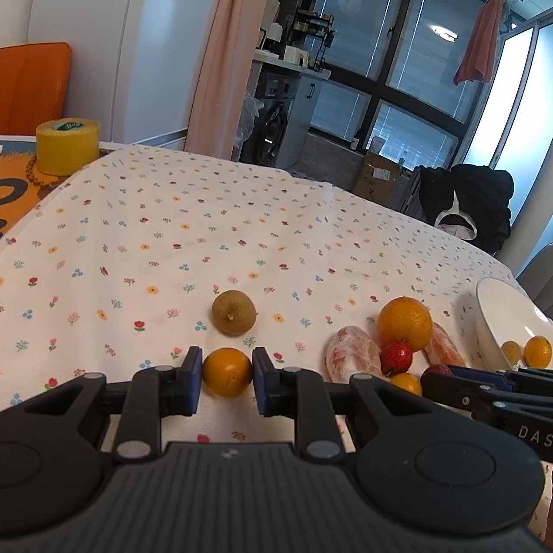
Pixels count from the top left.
At what distance from the camera does the yellow tape roll at (67, 146) appear? Answer in a sentence.
The camera is 0.30 m from the yellow tape roll at (67, 146).

At what distance from the camera does the small orange fruit at (227, 370) appear? Answer in a sentence.
The camera is 0.14 m from the small orange fruit at (227, 370).

At what distance from the camera does the brown round fruit at (233, 312) appear? Answer in a sentence.
The camera is 0.19 m from the brown round fruit at (233, 312).

I need the width of the brown round fruit at (233, 312). Tell me briefly.
0.03 m wide.

